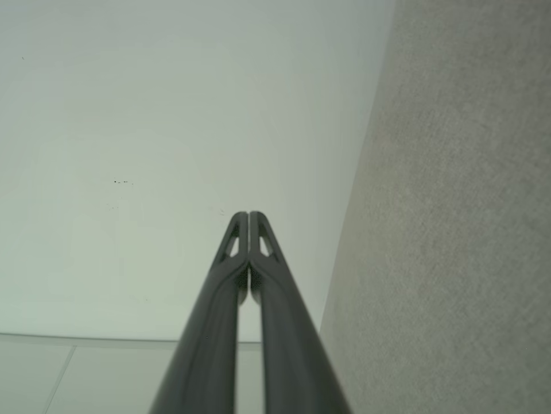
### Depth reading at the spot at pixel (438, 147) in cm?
21.8

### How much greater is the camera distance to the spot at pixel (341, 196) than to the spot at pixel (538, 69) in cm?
56.8

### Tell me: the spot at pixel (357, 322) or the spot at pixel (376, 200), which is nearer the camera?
spot at pixel (376, 200)

